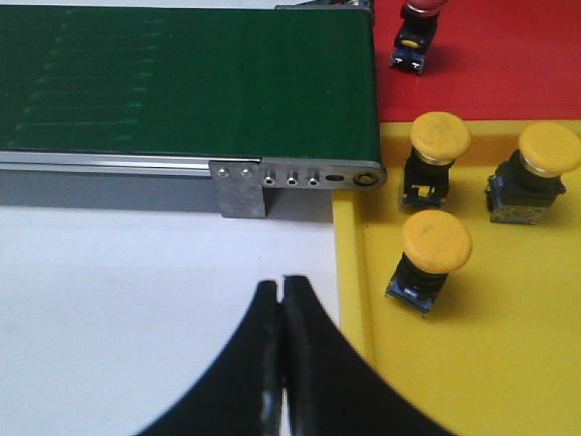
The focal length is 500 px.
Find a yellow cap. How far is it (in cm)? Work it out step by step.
Pixel: (438, 243)
Edge pixels: (402, 241), (471, 241)
Apparent span = 471 - 402 = 69 px
Physical span ~ 3.6 cm
Distance from the camera = focal length * physical span / apparent span = 500 * 3.6 / 69 = 26.1 cm
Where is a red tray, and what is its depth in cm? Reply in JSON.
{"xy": [518, 49], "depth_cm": 46.7}
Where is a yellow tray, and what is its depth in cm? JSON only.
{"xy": [505, 359], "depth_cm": 30.9}
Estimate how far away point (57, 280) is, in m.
0.351
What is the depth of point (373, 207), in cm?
37.4
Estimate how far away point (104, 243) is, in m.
0.366
